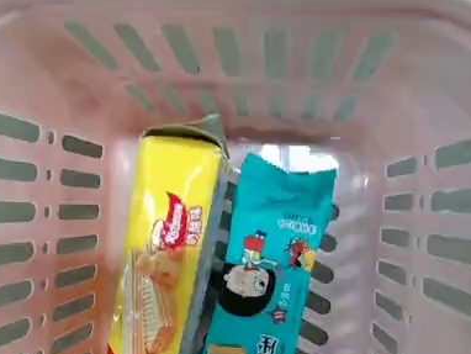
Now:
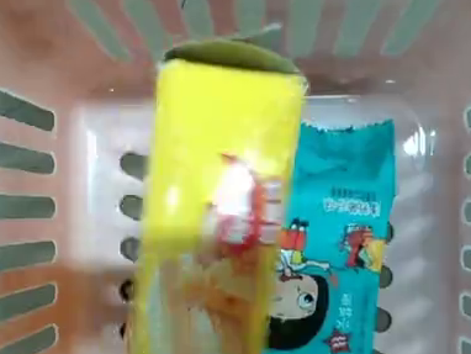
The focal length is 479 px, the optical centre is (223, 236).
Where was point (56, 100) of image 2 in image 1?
[104, 137]
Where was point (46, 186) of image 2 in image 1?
[95, 197]
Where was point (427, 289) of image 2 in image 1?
[357, 285]
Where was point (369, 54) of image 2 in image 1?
[322, 122]
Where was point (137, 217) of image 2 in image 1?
hidden
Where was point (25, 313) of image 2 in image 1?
[77, 283]
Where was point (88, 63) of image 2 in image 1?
[129, 113]
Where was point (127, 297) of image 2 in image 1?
hidden
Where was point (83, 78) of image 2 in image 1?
[124, 121]
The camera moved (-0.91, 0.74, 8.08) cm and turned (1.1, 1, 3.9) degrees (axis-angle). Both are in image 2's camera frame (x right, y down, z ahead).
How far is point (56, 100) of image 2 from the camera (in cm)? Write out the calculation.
In image 1: (104, 137)
Lens distortion: small
Corrected for the turn = (104, 137) rotated by (-1.1, -1, -3.9) degrees = (89, 155)
Parallax in y = 155 - 100 = 55 px
Pixels from centre = 155 - 236 = -81 px
Depth = (focal length × move down - pixels from centre × move ahead) / parallax = (479 × 0.74 - (-81) × 8.08) / 55 = (354.46 - (-654.48)) / 55 = 1008.94 / 55 = 18.3 cm
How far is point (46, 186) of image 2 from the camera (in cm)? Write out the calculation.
In image 1: (95, 197)
Lens distortion: small
Corrected for the turn = (95, 197) rotated by (-1.1, -1, -3.9) degrees = (84, 215)
Parallax in x = 84 - 46 = 38 px
Pixels from centre = 84 - 223 = -139 px
Depth = (focal length × move right - pixels from centre × move ahead) / parallax = (479 × (-0.91) - (-139) × 8.08) / 38 = (-435.89 - (-1123.12)) / 38 = 687.23 / 38 = 18.1 cm
